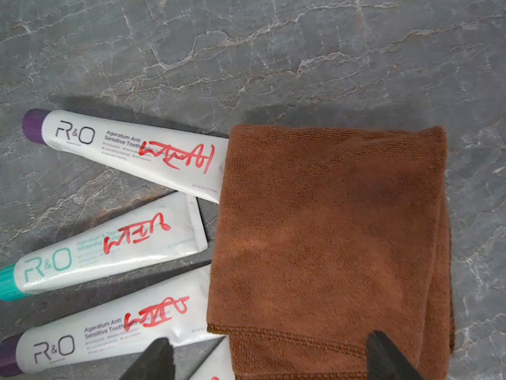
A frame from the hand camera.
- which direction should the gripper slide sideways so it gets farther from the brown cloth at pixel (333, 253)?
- Left.
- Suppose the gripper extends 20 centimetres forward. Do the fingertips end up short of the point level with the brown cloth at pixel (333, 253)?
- No.
